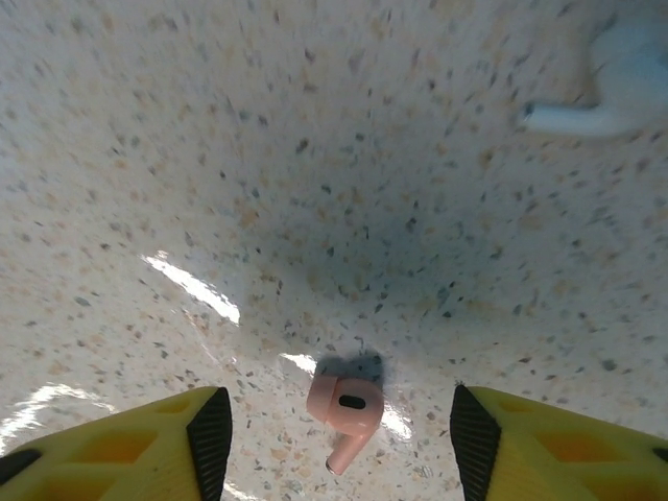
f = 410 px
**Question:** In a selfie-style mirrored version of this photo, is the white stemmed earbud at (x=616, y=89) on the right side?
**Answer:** no

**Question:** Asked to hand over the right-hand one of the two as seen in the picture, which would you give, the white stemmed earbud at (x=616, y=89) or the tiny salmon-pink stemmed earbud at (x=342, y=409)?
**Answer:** the white stemmed earbud

